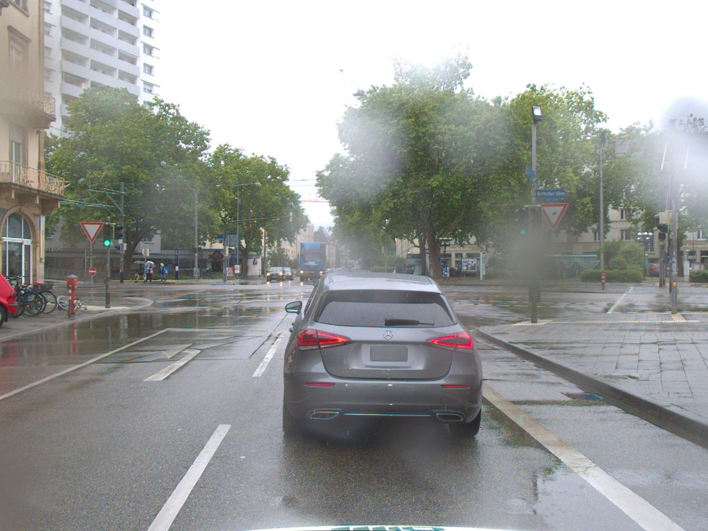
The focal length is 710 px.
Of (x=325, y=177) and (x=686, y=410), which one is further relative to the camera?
(x=325, y=177)

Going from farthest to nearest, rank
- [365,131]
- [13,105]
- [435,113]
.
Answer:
[435,113]
[365,131]
[13,105]

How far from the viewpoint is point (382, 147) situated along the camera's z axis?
61.0 m

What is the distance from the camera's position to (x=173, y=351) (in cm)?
1306

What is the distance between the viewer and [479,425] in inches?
225

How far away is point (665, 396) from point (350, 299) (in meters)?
4.23

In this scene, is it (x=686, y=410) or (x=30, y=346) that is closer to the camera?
(x=686, y=410)

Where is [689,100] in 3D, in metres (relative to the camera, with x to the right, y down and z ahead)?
(3.14, -1.47, 6.70)

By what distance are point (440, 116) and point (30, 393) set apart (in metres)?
55.1

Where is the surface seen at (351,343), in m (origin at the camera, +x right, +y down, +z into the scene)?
(-0.02, 0.61, 5.83)

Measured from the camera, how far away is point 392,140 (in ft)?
199

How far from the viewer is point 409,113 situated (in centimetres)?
6154

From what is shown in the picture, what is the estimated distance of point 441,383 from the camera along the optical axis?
5793mm

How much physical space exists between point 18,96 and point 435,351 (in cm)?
3011

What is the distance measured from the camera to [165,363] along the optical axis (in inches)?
452

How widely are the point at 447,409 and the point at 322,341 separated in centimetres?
114

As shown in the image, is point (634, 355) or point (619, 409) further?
point (634, 355)

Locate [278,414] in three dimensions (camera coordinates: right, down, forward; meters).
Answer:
(-0.60, 1.12, 5.64)

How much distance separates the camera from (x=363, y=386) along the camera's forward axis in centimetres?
571

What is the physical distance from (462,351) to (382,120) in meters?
57.9

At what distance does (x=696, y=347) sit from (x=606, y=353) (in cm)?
164

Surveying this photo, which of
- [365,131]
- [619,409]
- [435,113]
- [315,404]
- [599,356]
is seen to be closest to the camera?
[315,404]

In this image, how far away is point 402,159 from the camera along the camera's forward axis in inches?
2862
